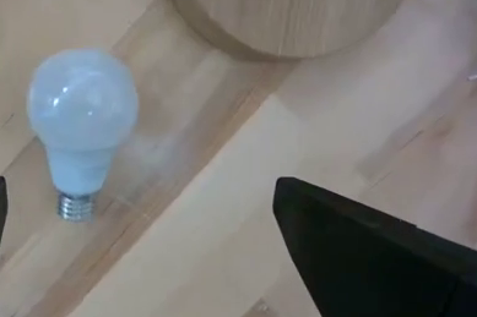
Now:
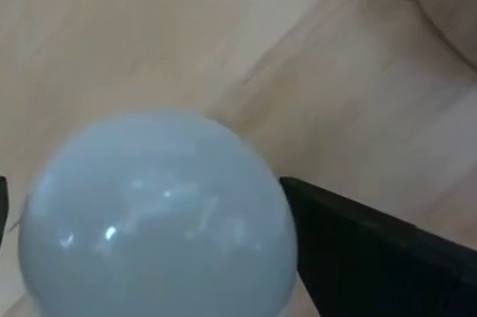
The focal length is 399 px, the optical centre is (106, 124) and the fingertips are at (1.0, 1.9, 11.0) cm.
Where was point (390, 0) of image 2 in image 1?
[172, 13]
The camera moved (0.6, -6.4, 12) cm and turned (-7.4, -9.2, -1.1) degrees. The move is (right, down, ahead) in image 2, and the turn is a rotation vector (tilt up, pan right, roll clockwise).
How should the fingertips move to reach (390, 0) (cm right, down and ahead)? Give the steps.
Same point in image 1: (172, 13)
Lens distortion: small
Without the rotation = (172, 13) rotated by (7.4, 9.2, 1.1) degrees = (248, -49)
Shift in x = 248 − 390 = -142 px
Pixels from centre = 248 − 106 = 142 px
Depth = (focal length × move right − pixels from centre × move ahead) ÷ shift = (399 × 0.6 − 142 × 12) ÷ (-142) = (239.4 − 1704) ÷ (-142) = -1464.6 ÷ (-142) = 10.3 cm
Right of the camera ≈ 7.5 cm
Down from the camera ≈ -3.3 cm
Offset = (right, down, depth) − fingertips = (7.5, -3.3, 10.3) − (1.0, 1.9, 11.0) = (6.5, -5.2, -0.7) cm
Between the fingers? no
